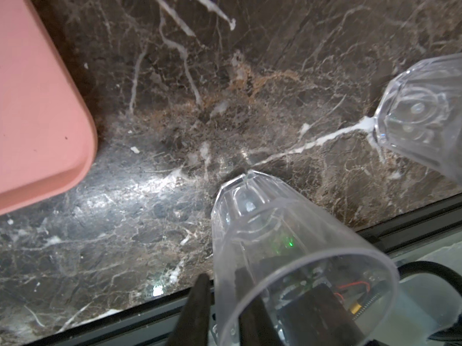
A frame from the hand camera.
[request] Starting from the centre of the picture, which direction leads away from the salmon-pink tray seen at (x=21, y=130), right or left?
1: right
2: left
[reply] 1
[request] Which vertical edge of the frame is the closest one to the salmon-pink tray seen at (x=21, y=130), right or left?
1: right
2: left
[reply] 2
